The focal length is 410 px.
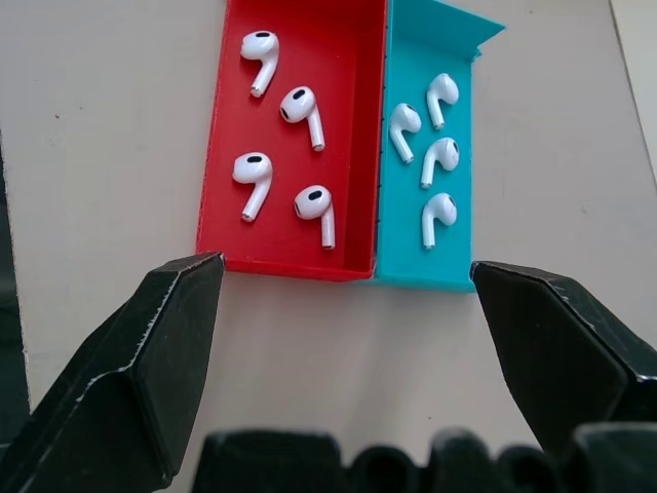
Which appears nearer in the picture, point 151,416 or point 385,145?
point 151,416

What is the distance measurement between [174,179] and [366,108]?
99 mm

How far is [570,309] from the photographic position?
0.221ft

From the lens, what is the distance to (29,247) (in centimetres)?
16.2

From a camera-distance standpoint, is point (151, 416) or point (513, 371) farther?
point (513, 371)

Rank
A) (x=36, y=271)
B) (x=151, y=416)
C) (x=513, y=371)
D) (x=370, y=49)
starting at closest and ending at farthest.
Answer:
(x=151, y=416)
(x=513, y=371)
(x=36, y=271)
(x=370, y=49)

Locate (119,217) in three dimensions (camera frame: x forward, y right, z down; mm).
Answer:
(174, -88, -12)

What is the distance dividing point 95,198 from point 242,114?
7.7 cm

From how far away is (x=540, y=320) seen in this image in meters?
0.074

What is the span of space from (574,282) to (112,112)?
0.188m

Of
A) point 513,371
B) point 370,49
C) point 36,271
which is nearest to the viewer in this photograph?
point 513,371

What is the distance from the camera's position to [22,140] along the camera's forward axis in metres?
0.167

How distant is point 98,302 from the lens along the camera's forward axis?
0.166m

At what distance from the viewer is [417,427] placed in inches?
7.90

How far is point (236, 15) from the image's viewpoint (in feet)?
0.666

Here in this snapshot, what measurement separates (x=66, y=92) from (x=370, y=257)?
15.0cm

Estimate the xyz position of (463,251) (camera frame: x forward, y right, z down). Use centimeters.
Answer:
(22.7, 7.9, 0.4)

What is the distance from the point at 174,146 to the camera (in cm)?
18.6

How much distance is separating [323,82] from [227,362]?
0.484 ft

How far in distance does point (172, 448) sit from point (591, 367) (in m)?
0.069

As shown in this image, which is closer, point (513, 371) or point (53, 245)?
point (513, 371)

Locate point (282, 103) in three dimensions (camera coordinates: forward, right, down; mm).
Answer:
(199, -20, -69)

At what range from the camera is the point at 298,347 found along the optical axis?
189 mm
